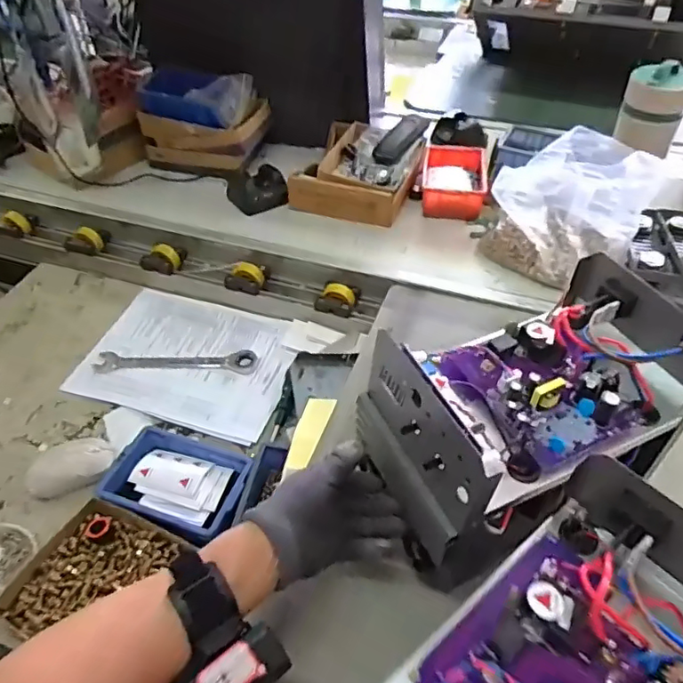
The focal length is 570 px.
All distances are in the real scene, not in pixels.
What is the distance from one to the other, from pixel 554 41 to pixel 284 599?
1.157 metres

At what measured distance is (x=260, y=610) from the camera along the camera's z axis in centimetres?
48.8

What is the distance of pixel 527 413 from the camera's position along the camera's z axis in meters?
0.447

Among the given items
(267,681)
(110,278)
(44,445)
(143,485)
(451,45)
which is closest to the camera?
(267,681)

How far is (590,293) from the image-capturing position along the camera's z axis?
514 mm

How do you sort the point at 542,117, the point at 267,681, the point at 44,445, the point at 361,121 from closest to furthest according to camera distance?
the point at 267,681
the point at 44,445
the point at 361,121
the point at 542,117

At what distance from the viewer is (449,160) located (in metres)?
0.919

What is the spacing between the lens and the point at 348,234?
855 mm

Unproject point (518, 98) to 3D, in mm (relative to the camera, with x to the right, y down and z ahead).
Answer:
(383, -528, 1228)

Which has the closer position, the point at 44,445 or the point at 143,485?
the point at 143,485

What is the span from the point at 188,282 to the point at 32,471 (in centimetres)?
33.7

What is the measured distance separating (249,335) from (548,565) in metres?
0.544

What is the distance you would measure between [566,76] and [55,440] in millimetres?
1153

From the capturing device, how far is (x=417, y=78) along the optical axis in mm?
1302

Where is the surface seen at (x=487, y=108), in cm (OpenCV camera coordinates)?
(31.9, -50.9, 123.3)

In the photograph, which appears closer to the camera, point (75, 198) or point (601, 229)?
point (601, 229)

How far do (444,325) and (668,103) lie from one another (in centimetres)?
52.3

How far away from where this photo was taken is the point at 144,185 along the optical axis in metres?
0.953

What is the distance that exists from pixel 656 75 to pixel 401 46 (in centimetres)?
85.3

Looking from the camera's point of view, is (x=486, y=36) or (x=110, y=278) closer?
(x=110, y=278)

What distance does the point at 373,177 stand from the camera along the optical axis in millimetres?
912

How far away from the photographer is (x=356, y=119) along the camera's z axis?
97.8 cm

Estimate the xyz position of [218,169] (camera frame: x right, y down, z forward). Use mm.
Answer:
(-206, -287, 945)
